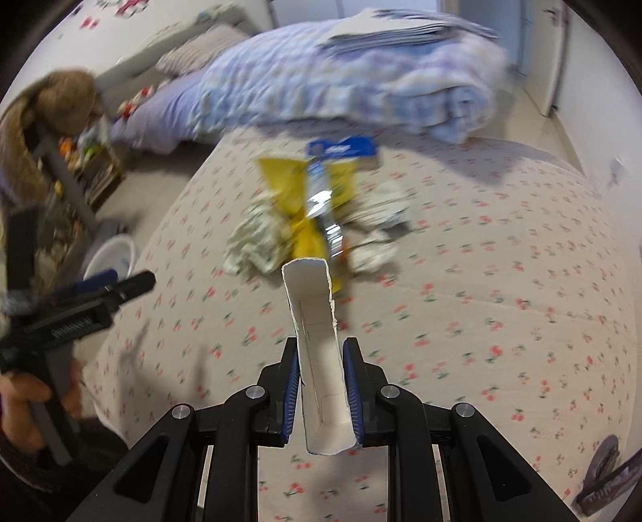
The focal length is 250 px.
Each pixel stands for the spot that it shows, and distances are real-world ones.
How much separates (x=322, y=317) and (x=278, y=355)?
0.387 feet

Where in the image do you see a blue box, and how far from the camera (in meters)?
(341, 149), 0.306 meters

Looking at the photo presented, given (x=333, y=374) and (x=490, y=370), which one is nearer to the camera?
(x=333, y=374)

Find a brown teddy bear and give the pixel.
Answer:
(52, 109)

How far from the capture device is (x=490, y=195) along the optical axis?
258mm

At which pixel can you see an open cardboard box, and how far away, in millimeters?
(317, 321), 120 millimeters

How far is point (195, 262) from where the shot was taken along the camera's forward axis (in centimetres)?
28.9

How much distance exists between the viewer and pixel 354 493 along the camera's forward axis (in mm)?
151

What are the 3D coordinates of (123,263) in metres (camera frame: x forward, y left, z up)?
(0.424, 0.450, 0.043)

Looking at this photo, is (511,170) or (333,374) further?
(511,170)

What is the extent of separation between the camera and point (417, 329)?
20.8 cm

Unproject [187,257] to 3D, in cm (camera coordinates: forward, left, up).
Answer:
(29.5, 18.1, 3.3)

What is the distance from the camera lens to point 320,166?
0.690 feet

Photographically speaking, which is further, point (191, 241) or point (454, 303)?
point (191, 241)

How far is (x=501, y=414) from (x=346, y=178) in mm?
280

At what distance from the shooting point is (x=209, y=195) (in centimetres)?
34.7

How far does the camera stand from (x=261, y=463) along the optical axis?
17.3cm

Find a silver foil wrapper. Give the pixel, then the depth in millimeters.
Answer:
(321,205), 218 millimeters

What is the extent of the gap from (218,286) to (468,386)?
0.275 metres

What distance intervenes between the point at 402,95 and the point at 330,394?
1.171ft

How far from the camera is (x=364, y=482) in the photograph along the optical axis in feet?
0.507
